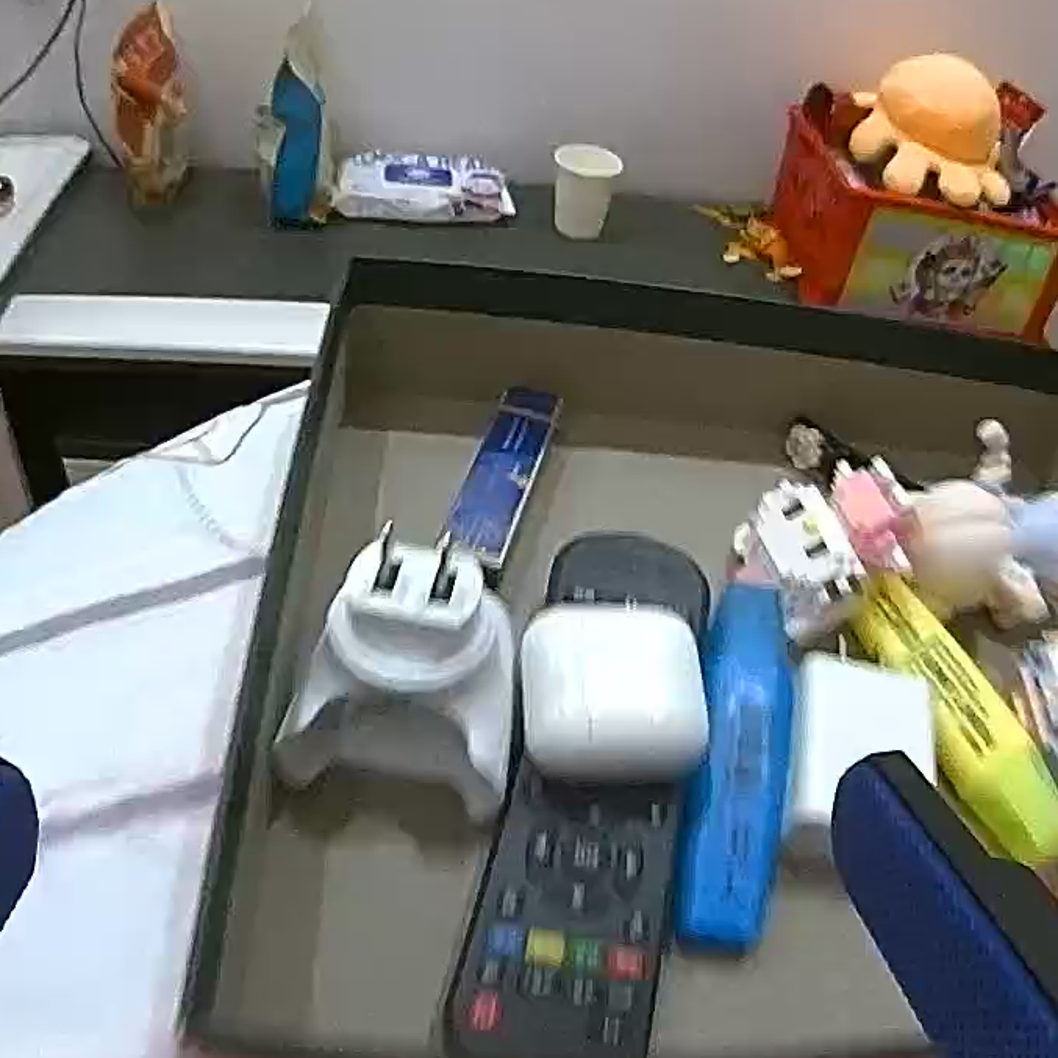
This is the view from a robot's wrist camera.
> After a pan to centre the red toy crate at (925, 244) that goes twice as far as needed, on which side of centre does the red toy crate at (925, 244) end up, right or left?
left
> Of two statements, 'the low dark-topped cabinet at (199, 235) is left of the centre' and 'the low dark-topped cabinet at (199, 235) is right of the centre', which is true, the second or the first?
the first
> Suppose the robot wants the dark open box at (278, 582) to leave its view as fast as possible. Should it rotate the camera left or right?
right
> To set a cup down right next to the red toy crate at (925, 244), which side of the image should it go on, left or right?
right
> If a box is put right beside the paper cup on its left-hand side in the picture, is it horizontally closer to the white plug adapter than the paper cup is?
yes
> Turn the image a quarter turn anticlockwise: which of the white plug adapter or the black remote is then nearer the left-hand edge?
the white plug adapter
